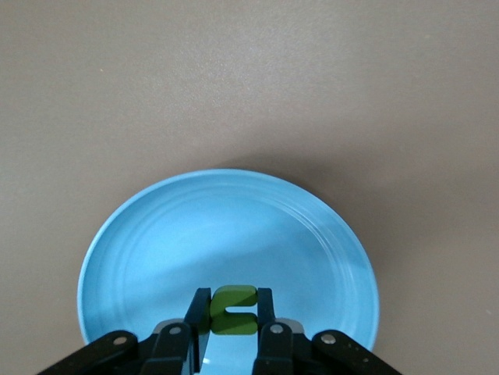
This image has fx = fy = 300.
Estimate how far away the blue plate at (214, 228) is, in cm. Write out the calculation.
Real size: about 17.9 cm
Edge pixels: (87, 253), (368, 260)
Apparent size = sqrt((368 - 87)^2 + (260 - 253)^2) = 281 px
Distance from the camera = focal length * real size / apparent size = 300 * 17.9 / 281 = 19.1 cm
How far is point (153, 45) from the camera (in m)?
0.188
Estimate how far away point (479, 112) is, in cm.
19.3
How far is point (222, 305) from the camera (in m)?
0.141
